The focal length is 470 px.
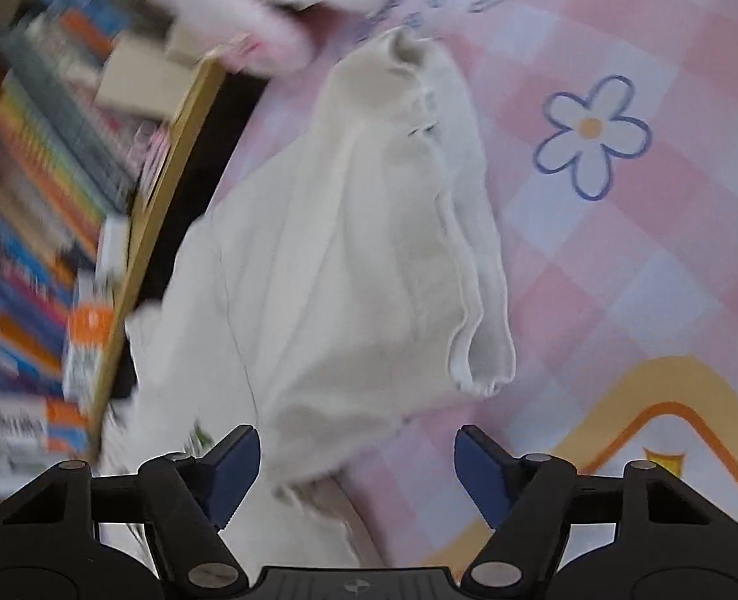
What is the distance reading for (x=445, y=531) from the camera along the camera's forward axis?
0.149 m

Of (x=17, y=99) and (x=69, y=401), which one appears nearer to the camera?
(x=17, y=99)

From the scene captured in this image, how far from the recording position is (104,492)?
7.7 cm

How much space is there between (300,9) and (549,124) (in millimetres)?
184

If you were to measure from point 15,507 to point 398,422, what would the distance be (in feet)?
0.434

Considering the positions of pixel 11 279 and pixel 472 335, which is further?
pixel 11 279

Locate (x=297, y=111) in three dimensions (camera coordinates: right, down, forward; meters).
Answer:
(-0.040, -0.109, 0.262)

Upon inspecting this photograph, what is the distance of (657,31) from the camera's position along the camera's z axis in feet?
0.360

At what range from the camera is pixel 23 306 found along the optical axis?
44.6 centimetres

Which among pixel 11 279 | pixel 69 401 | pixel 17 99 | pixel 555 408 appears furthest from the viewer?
pixel 69 401

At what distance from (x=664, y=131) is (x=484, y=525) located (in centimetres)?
13.0

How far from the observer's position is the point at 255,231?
0.281 meters

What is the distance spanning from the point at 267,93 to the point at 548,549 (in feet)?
1.017

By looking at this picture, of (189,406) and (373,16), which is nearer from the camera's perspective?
(373,16)

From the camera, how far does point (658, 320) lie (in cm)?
10.8

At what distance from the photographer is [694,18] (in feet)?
0.326

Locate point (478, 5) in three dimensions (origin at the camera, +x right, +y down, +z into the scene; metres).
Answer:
(0.045, -0.120, 0.166)

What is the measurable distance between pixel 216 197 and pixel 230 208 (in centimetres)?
3.7

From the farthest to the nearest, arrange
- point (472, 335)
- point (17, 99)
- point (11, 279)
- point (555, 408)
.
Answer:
point (11, 279) > point (17, 99) > point (472, 335) > point (555, 408)

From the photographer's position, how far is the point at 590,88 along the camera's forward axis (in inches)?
5.03

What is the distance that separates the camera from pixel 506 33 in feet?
0.505

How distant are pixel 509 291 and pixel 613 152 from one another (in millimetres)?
54

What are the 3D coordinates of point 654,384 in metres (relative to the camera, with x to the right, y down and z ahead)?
(0.073, 0.021, 0.106)
